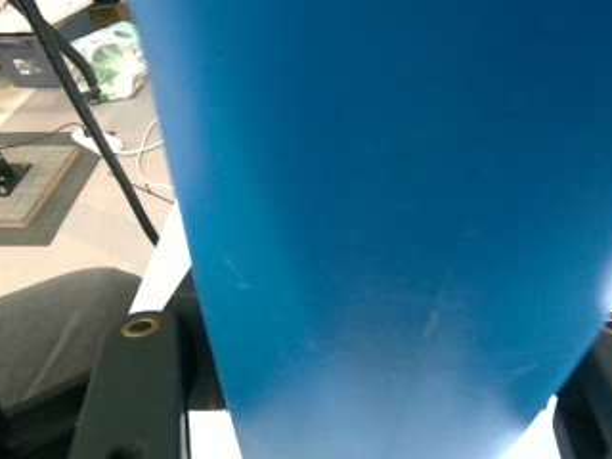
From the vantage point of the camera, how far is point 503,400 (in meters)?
0.07

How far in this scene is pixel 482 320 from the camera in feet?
0.17

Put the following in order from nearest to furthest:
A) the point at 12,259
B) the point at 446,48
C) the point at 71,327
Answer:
the point at 446,48 → the point at 71,327 → the point at 12,259

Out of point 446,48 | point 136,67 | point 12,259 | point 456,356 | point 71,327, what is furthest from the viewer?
point 136,67

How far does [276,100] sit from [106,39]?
2886 millimetres

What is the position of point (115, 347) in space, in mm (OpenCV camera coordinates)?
(-32, 20, 71)

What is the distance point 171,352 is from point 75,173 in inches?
79.74

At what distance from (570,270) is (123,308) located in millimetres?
451

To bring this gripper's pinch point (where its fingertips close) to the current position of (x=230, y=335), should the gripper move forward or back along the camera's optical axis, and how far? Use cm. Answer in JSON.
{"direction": "back", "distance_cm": 5.0}

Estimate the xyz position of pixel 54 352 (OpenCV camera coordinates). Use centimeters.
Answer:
(-23.6, 11.6, 39.2)

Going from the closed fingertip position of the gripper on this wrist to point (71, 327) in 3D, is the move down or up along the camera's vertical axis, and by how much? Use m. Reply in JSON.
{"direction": "down", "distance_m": 0.089}

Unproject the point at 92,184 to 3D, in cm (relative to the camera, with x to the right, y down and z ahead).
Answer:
(-89.9, -19.0, 175.8)

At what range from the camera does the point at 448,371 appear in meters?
0.06

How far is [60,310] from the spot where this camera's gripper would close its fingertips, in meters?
0.40

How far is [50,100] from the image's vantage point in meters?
2.33

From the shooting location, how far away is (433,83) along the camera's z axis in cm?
3.5

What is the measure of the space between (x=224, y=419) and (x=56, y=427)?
0.715 feet

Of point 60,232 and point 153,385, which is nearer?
point 153,385

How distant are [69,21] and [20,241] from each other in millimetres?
1639

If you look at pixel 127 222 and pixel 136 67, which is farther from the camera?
pixel 136 67

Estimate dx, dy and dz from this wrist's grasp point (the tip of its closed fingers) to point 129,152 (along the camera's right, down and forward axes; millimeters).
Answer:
(-825, -364, 1810)

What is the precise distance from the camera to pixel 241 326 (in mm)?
59

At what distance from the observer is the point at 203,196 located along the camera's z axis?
46mm

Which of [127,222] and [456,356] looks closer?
[456,356]

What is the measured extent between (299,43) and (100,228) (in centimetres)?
172.0

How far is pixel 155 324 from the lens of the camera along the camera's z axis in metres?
0.08

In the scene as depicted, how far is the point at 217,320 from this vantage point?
62mm
